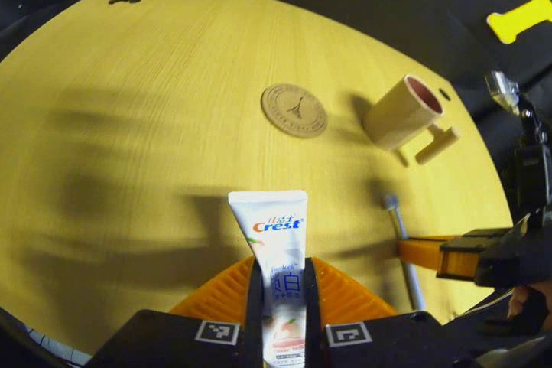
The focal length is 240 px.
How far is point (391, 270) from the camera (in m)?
0.24
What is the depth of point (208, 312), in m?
0.08
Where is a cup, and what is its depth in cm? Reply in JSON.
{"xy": [407, 111], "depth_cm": 28.3}
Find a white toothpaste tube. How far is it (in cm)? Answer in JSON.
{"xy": [272, 212], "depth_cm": 11.1}
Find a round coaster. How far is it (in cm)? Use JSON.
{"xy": [292, 107], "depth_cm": 31.3}
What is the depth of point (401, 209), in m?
0.30
